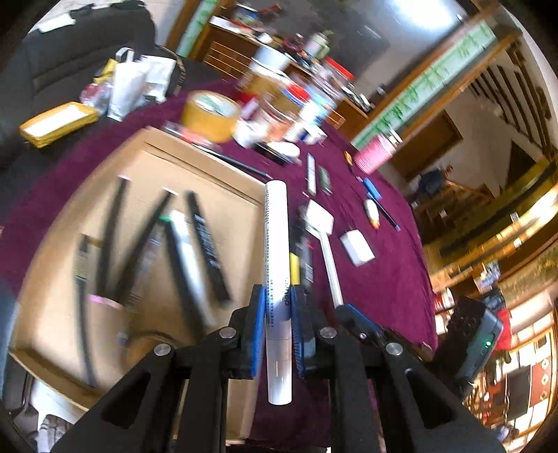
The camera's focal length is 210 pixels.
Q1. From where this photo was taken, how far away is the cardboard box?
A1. 0.269 m.

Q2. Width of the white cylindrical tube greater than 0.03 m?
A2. No.

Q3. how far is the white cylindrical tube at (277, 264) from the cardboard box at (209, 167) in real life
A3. 0.205 m.

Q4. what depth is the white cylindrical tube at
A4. 0.120 m.

